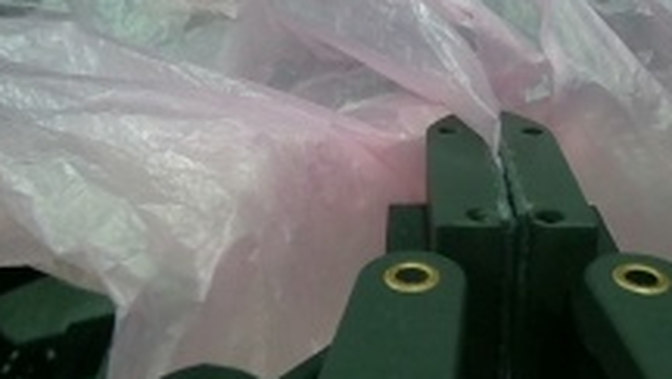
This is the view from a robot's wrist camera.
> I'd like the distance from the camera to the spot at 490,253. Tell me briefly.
The depth of the spot at 490,253 is 0.081 m.
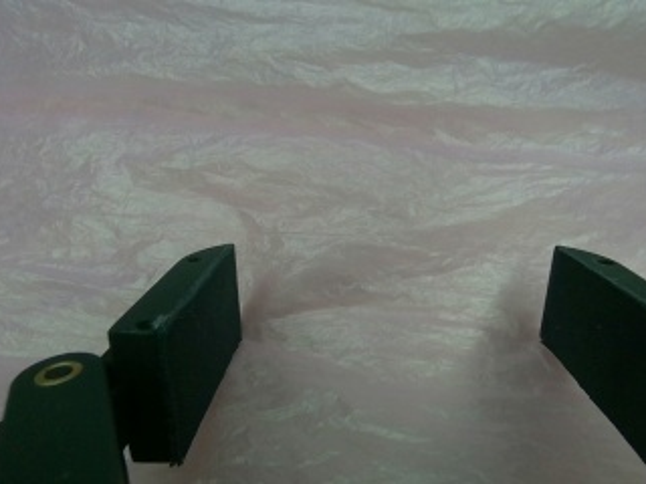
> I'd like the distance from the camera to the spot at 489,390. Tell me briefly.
The depth of the spot at 489,390 is 0.112 m.
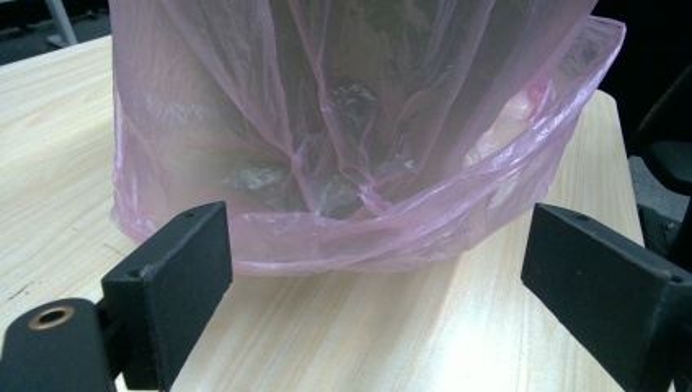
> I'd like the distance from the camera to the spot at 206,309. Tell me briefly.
The depth of the spot at 206,309 is 0.084 m.
